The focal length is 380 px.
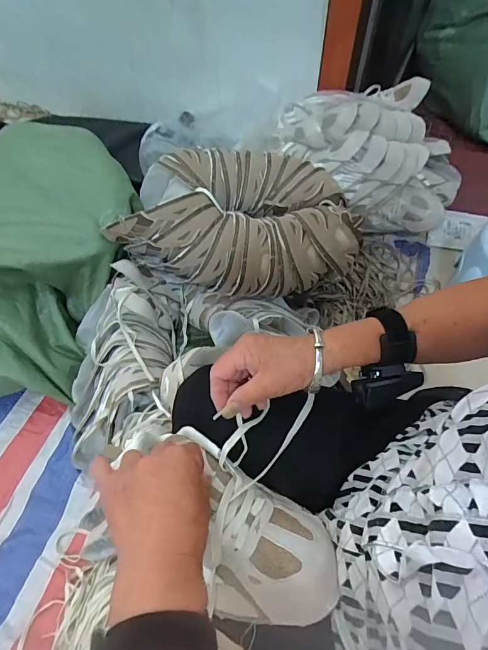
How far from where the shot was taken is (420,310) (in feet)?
1.199

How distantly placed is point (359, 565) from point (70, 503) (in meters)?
0.626

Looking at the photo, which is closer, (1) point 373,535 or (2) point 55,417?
(1) point 373,535

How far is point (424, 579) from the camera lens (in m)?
0.245

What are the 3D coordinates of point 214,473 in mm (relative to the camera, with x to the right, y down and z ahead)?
(-29, 149, 384)

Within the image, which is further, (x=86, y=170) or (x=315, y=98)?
(x=315, y=98)

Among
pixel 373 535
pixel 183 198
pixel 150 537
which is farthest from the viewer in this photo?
pixel 183 198

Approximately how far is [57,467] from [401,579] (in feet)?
2.383

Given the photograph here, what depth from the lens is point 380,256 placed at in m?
1.085

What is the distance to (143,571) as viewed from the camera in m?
0.238

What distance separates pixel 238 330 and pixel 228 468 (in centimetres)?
42.4

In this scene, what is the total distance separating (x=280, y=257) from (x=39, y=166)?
1.841 ft

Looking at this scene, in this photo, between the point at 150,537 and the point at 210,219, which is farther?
the point at 210,219

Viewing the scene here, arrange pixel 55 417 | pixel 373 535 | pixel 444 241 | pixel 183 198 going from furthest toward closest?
pixel 444 241 > pixel 55 417 > pixel 183 198 > pixel 373 535

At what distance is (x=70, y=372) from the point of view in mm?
846

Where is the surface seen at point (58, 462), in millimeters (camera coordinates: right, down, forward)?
(-379, 282, 785)

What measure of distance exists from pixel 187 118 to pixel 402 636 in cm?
146.2

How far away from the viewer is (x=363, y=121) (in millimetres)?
880

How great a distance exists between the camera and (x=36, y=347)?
785 millimetres

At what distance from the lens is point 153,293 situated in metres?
0.844

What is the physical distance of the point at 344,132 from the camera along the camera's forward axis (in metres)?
0.886

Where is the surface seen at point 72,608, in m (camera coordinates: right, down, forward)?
(-0.284, 0.470, 0.635)

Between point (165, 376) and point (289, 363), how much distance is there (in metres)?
0.398
